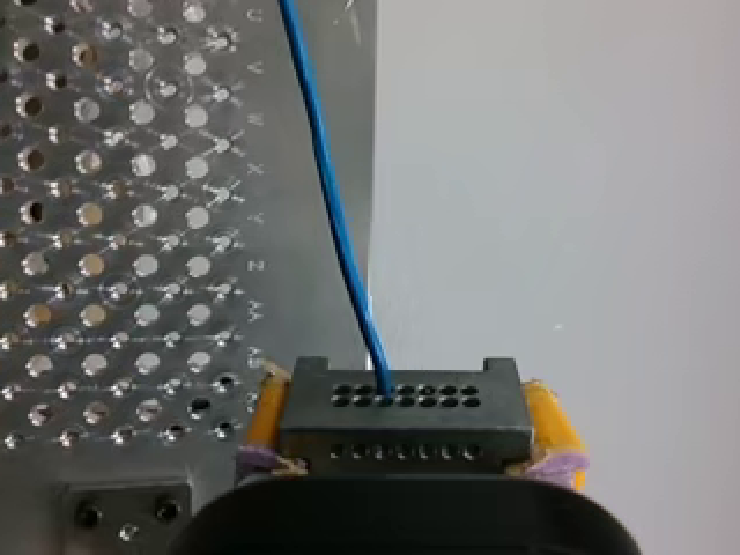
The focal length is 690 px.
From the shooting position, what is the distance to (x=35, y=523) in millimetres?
286

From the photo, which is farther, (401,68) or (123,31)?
(401,68)

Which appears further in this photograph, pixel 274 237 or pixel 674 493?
pixel 674 493

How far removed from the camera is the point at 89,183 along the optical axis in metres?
0.277

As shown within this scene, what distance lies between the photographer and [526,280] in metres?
0.331

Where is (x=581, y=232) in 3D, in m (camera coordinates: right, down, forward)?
(0.103, -0.022, 0.336)

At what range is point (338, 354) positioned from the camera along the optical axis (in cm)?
30.6

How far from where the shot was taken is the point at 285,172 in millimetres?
293

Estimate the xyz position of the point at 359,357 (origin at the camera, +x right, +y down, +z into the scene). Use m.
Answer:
(-0.005, 0.035, 0.308)

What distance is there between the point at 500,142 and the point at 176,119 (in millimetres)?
141

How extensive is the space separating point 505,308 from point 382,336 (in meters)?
0.062

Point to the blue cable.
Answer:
(327, 183)

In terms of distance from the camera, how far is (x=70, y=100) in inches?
10.74

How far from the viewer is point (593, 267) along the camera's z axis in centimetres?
33.9

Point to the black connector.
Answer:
(403,401)

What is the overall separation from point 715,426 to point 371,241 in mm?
214

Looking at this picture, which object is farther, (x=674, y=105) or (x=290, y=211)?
(x=674, y=105)

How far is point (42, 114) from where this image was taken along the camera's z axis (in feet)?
0.889

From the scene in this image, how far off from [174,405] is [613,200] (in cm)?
22.4
